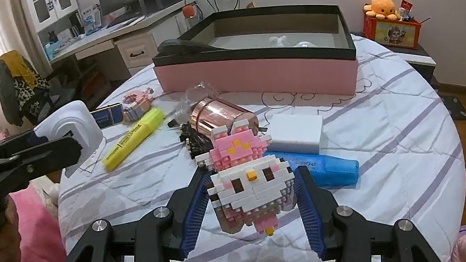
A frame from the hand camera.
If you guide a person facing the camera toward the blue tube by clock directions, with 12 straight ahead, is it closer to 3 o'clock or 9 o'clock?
9 o'clock.
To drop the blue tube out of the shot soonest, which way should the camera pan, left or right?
Left.
